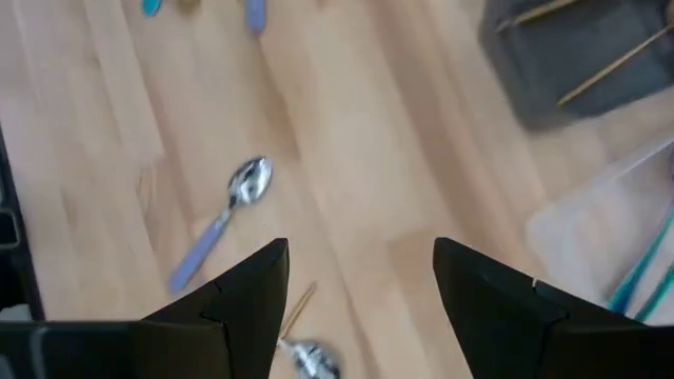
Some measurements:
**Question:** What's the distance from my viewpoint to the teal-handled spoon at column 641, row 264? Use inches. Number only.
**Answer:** 11.2

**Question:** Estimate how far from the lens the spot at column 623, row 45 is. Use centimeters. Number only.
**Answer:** 29.8

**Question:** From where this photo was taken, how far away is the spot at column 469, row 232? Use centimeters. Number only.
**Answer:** 31.1

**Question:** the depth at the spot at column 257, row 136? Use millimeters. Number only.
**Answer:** 353

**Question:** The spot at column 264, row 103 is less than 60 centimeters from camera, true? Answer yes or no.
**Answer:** Yes.

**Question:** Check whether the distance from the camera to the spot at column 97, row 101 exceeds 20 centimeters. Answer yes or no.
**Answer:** Yes.

